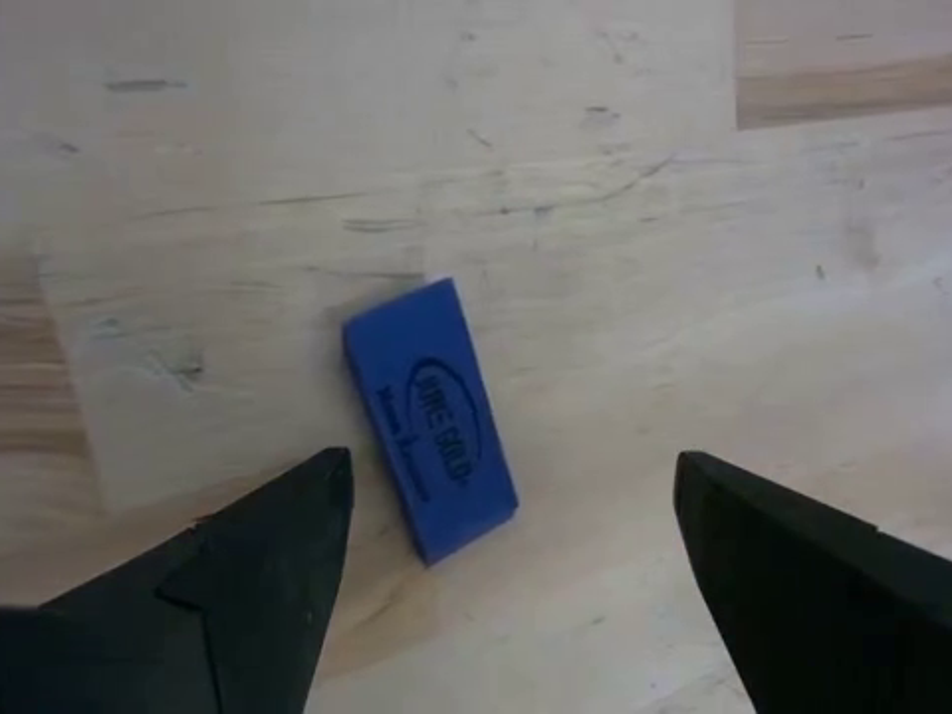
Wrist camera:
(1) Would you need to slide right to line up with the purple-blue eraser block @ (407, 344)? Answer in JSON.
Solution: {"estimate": false}
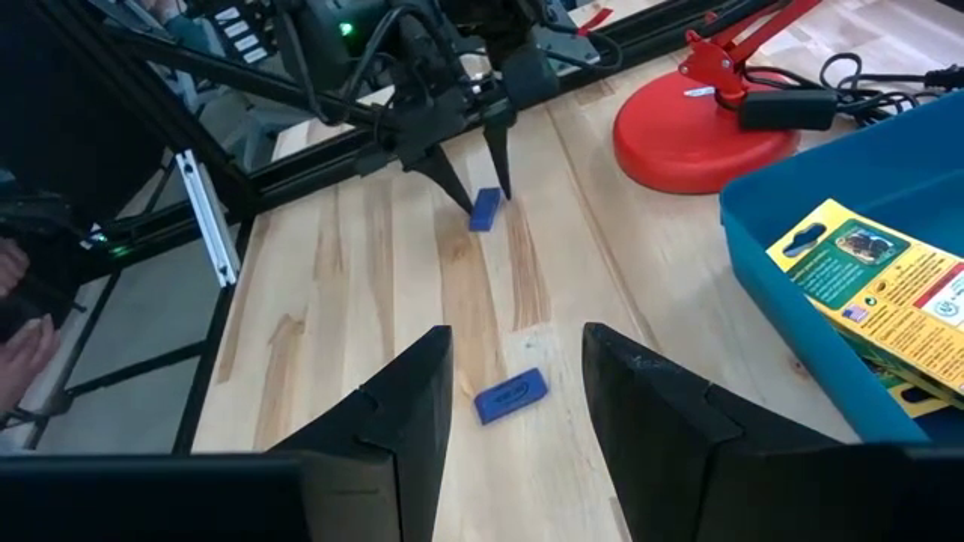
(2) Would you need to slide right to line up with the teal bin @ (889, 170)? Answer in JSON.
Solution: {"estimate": true}
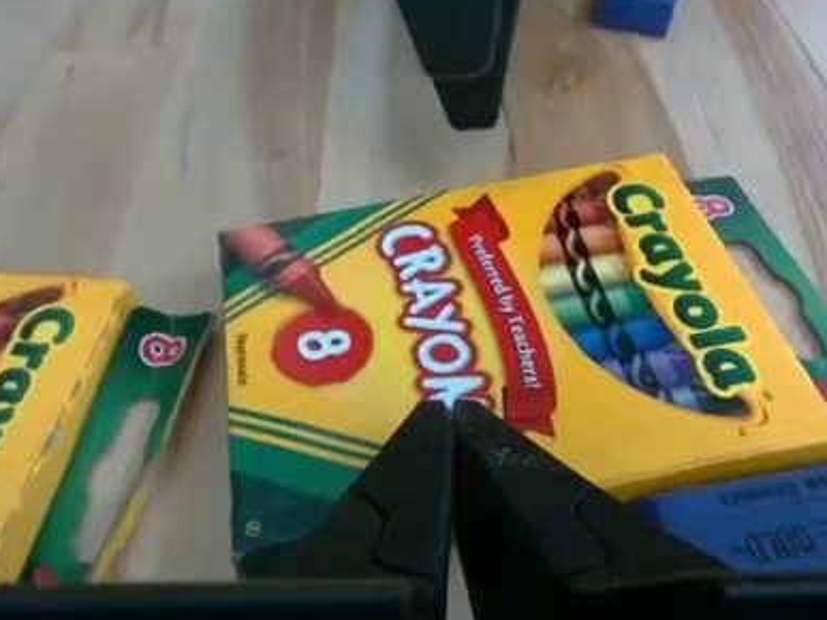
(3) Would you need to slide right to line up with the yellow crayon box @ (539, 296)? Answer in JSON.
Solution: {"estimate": true}
